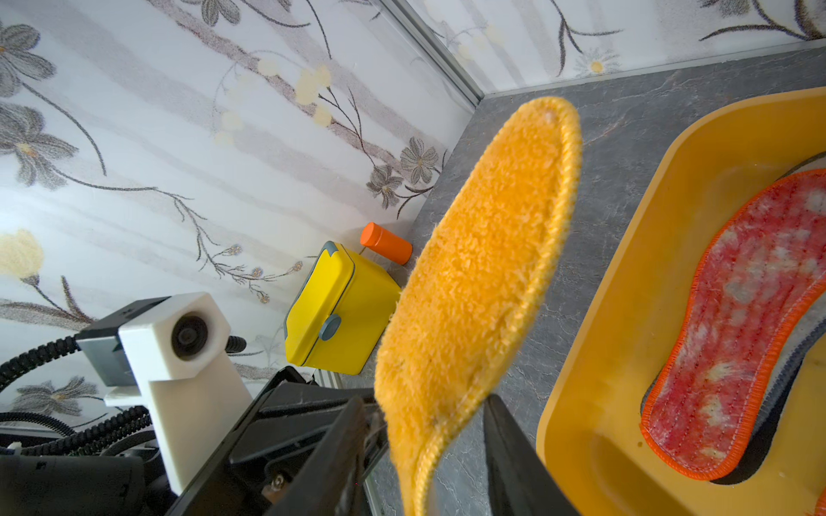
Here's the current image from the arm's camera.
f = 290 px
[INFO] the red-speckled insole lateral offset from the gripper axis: right by 25.9 cm
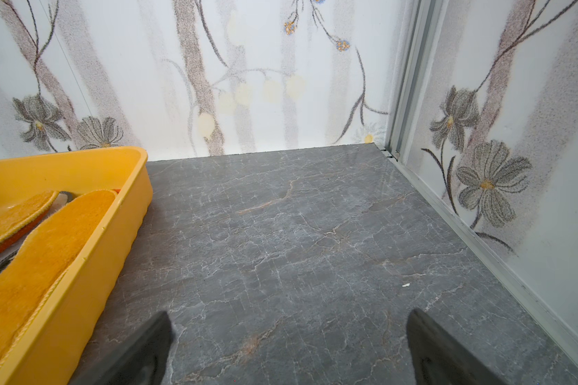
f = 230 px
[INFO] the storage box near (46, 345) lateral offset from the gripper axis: left by 15.6 cm
